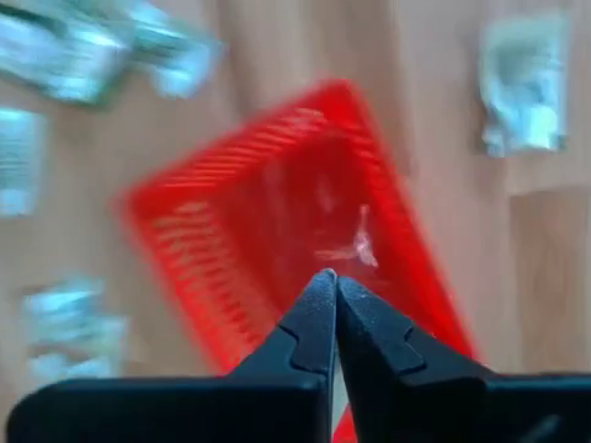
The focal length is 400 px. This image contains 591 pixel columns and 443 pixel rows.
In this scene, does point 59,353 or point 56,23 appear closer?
point 56,23

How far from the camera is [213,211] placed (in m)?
0.221

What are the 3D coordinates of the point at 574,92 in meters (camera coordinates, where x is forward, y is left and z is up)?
(0.181, -0.129, 0.059)

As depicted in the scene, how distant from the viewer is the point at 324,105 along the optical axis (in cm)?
19.8

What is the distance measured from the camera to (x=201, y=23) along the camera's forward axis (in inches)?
7.85

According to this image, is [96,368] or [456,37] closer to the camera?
[456,37]

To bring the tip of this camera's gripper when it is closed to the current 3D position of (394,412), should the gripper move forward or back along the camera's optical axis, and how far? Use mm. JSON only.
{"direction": "back", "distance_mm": 48}

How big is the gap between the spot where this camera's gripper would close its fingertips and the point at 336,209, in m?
0.105

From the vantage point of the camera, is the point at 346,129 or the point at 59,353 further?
the point at 59,353

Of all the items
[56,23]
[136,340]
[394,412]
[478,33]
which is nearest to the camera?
[394,412]

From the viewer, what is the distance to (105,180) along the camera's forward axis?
0.230 meters

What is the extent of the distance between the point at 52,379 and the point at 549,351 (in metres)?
0.314

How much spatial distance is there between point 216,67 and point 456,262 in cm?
16.1

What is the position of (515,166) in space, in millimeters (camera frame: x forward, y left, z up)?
(194, -108, 27)

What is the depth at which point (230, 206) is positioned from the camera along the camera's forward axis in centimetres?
22.0

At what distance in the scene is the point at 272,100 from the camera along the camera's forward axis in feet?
0.669

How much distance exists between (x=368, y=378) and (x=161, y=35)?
19.2cm

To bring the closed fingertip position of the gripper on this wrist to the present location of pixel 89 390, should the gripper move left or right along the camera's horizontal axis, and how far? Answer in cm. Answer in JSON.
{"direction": "left", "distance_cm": 3.0}

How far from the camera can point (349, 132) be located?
0.200 m

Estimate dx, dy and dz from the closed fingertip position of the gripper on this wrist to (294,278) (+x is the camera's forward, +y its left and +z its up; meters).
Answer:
(0.114, 0.012, -0.013)

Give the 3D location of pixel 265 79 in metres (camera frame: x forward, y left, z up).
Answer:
(0.202, 0.015, 0.072)

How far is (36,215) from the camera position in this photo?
0.800 feet

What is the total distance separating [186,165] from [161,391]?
0.193 metres

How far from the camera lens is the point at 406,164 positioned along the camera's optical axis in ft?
0.661

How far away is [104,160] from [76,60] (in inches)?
2.08

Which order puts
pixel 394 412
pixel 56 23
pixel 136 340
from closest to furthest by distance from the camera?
pixel 394 412 → pixel 56 23 → pixel 136 340

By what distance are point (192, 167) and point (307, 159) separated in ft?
0.203
